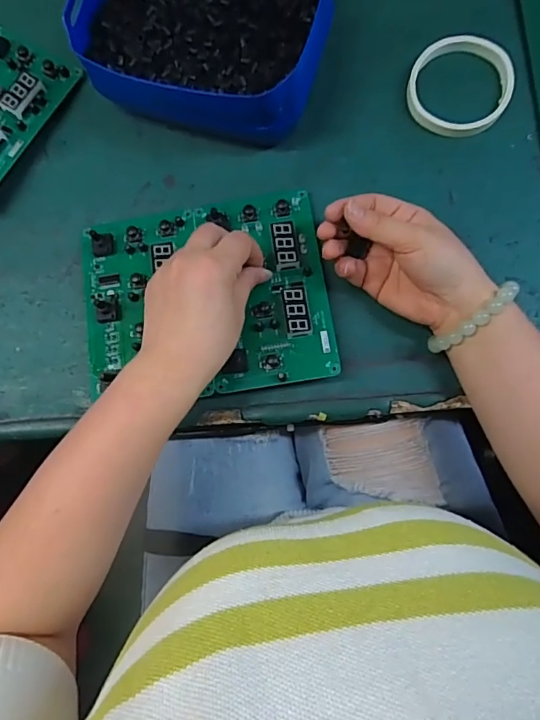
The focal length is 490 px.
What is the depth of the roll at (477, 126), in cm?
42.7
